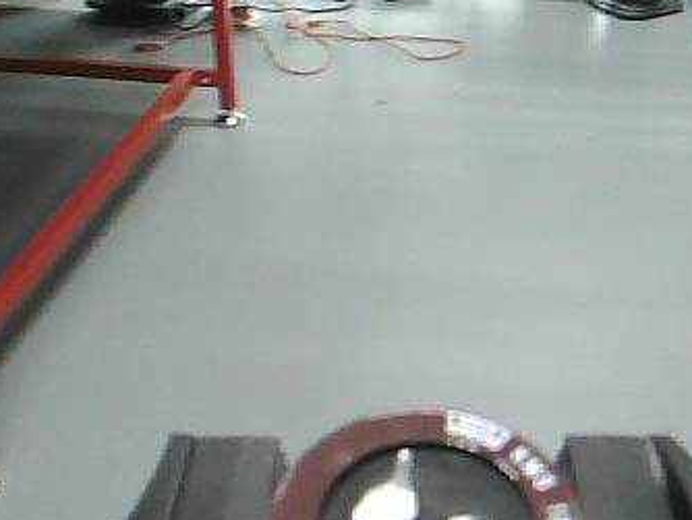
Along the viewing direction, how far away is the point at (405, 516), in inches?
3.8in.

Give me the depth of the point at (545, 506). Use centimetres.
9.8cm.

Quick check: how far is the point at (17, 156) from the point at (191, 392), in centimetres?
101.7cm.

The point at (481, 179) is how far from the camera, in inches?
97.8in.

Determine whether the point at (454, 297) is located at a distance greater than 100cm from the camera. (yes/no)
Yes.

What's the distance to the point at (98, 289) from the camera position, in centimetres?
208.2cm.

